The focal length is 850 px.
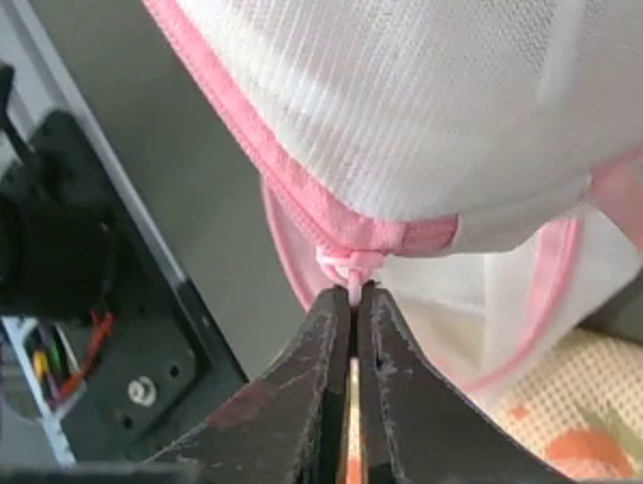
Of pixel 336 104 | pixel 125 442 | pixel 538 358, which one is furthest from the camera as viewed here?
pixel 125 442

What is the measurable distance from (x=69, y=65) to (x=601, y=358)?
1.222 feet

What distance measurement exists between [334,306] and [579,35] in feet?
0.181

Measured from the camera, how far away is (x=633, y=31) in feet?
0.400

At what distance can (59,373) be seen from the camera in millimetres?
486

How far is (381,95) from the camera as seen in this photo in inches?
4.72

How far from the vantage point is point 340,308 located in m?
0.132

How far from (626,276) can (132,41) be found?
12.74 inches

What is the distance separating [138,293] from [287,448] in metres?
0.376

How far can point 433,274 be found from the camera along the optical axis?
0.304 m

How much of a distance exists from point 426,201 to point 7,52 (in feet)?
1.621

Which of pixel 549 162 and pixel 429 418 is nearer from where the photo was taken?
pixel 429 418

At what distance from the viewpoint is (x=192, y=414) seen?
423 mm

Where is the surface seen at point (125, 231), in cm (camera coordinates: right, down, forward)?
(-10.4, -0.6, 45.9)

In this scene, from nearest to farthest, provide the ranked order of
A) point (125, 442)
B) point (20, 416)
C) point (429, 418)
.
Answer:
point (429, 418)
point (125, 442)
point (20, 416)

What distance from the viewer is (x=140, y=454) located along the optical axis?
434 millimetres

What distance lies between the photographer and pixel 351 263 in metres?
0.135

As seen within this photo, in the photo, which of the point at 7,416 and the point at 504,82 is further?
the point at 7,416

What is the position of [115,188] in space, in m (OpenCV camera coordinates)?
(-0.115, -0.031, 0.480)

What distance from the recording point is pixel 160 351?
17.01 inches

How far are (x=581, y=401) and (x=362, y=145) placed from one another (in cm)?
20.2

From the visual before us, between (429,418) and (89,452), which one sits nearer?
(429,418)

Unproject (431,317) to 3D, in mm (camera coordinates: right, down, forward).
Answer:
(40, 27, 305)
